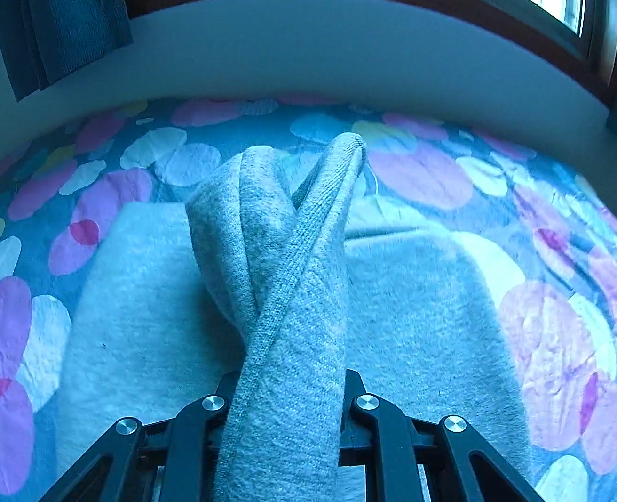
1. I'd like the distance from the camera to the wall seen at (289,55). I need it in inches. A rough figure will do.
Around 17in.
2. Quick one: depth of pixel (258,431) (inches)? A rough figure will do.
Around 2in.
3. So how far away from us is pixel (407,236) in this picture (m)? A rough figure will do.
Around 0.23m.
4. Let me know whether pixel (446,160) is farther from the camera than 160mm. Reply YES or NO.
YES.
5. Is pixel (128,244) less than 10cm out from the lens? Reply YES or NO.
NO.
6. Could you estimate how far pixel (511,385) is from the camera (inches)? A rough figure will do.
Around 6in.
